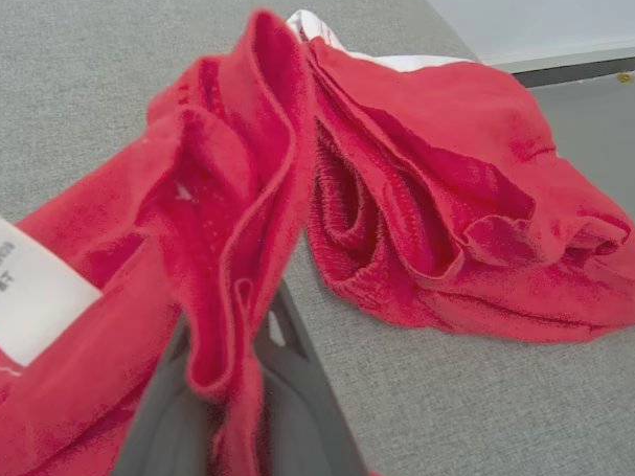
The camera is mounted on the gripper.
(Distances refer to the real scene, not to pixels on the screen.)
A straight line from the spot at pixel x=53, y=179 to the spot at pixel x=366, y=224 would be 14.7 cm long.
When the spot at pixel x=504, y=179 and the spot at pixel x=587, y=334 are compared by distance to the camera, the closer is the spot at pixel x=504, y=179.
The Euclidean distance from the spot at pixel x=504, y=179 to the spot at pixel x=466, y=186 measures 1.4 cm.
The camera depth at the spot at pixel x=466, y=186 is 20.3 cm.
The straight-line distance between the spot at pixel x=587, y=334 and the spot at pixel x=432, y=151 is 11.9 cm.
